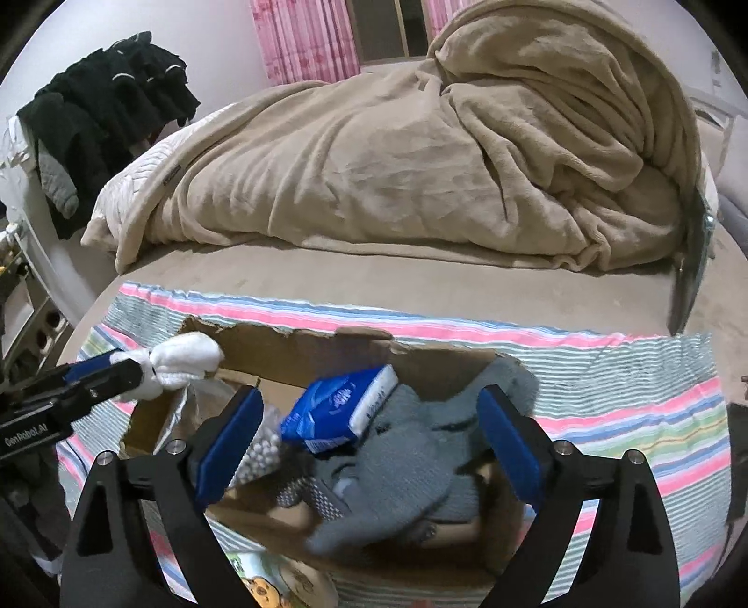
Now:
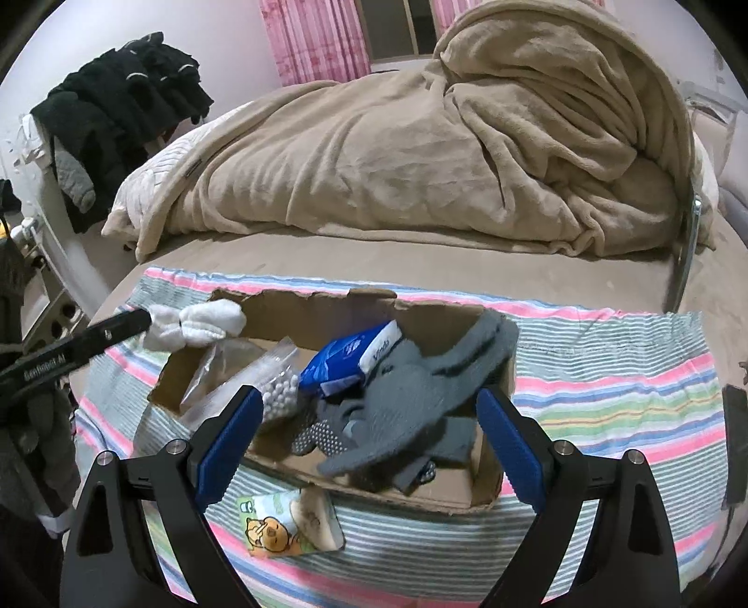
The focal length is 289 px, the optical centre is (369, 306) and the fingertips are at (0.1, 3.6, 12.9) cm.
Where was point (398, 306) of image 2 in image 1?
[395, 349]
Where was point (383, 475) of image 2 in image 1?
[381, 553]
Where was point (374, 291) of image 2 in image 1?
[366, 331]
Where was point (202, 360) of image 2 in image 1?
[173, 406]
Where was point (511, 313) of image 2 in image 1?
[517, 343]
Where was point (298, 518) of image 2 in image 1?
[290, 580]
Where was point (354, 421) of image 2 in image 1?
[345, 480]
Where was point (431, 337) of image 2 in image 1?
[432, 382]
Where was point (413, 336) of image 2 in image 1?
[412, 381]
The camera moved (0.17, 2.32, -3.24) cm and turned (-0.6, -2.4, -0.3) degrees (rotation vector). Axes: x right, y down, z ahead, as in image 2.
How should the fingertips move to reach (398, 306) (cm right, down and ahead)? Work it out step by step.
Match in image 1: (395, 349)
Lens distortion: small
With the camera's turn undone = (395, 349) rotated by (0.6, 2.4, 0.3) degrees = (407, 346)
Shift in y = 346 − 306 = 40 px
Pixels from centre = 346 − 306 = 40 px
Depth = (focal length × move down − pixels from centre × move ahead) / shift = (289 × 2.32 − 40 × (-3.24)) / 40 = (670.48 − (-129.6)) / 40 = 800.08 / 40 = 20.0 cm
Right of the camera = (x − centre x) × depth / focal length = (398 − 369) × 20.0 / 289 = 2.0 cm
Down from the camera = (y − centre y) × depth / focal length = (306 − 306) × 20.0 / 289 = 0.0 cm
Offset = (right, down, depth) − fingertips = (2.0, 0.0, 20.0) − (0.1, 3.6, 12.9) = (1.9, -3.6, 7.1) cm
Between the fingers? no
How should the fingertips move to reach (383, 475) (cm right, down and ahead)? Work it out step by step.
Match in image 1: (381, 553)
Lens distortion: too large to triangulate
Estimated depth ≈ 14.7 cm
Right of the camera ≈ 0.8 cm
Down from the camera ≈ 9.8 cm
Offset = (right, down, depth) − fingertips = (0.8, 9.8, 14.7) − (0.1, 3.6, 12.9) = (0.7, 6.2, 1.8) cm
Between the fingers? no
